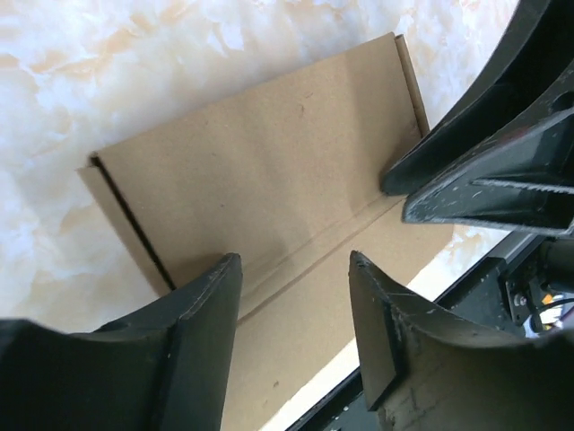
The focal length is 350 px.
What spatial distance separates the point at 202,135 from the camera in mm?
141

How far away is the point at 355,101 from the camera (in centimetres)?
18.5

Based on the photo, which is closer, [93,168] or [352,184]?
[93,168]

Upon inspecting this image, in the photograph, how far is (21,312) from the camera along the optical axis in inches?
6.01

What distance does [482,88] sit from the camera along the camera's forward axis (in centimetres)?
18.0

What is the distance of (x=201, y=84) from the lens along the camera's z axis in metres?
0.193

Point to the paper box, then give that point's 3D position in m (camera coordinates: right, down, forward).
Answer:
(270, 180), at (-0.010, -0.016, 0.160)

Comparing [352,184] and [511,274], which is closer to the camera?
[352,184]

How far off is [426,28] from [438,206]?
20.5 cm

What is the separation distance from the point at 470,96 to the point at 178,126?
0.492 feet

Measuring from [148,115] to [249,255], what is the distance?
0.091 meters

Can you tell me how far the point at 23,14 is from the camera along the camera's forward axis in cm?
14.9

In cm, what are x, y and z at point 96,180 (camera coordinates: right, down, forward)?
(-6.9, -1.2, 12.3)

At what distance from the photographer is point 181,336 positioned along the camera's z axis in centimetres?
7.2

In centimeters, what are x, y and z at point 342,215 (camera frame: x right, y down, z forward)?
(2.6, 0.0, 18.4)

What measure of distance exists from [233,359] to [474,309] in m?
0.291

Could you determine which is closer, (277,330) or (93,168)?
(93,168)

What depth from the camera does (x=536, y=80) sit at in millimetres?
177

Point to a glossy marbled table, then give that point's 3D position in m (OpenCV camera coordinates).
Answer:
(54,90), at (-0.107, -0.057, 0.156)
